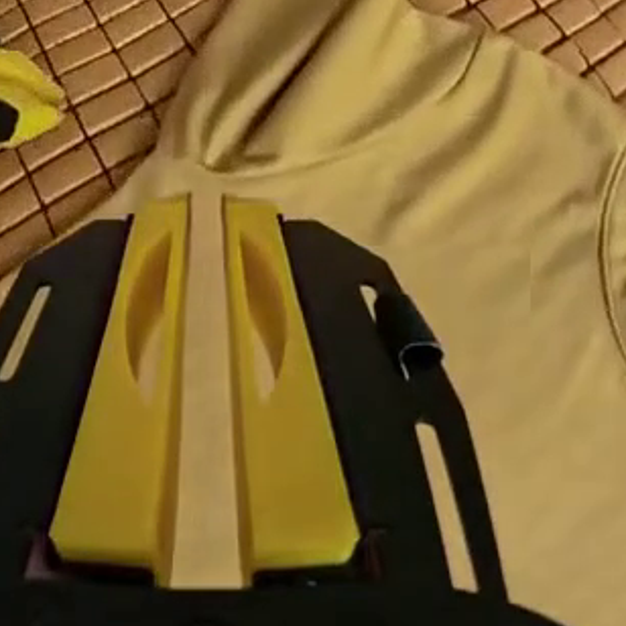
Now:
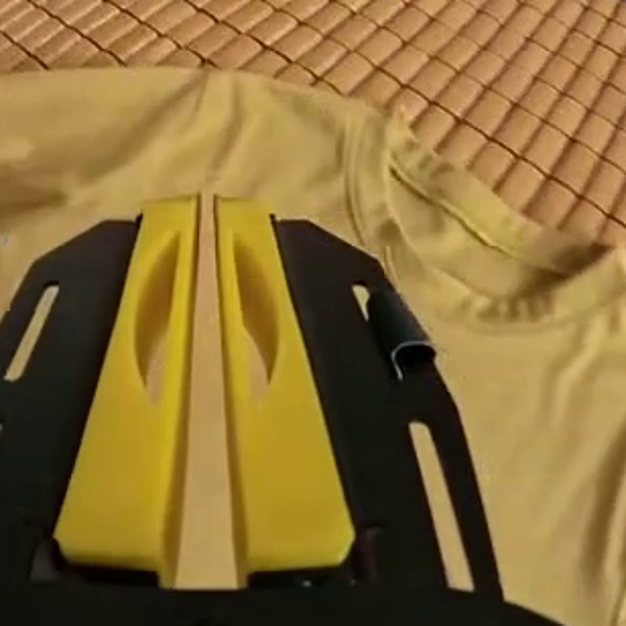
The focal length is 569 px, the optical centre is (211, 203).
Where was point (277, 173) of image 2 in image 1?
[531, 181]
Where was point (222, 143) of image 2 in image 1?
[480, 122]
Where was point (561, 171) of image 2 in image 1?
out of view
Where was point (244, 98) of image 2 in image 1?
[517, 75]
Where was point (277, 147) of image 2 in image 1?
[539, 147]
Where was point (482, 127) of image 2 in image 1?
out of view
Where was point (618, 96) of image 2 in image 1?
out of view
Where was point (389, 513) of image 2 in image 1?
on the gripper
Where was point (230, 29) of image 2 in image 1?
out of view
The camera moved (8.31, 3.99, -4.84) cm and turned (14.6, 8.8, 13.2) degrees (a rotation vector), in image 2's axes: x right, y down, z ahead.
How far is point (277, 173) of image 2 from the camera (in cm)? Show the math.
Match in image 1: (531, 181)
Lens distortion: too large to triangulate
Depth ≈ 33.1 cm
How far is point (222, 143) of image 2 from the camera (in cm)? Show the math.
Match in image 1: (480, 122)
Lens distortion: too large to triangulate
Depth ≈ 34.5 cm
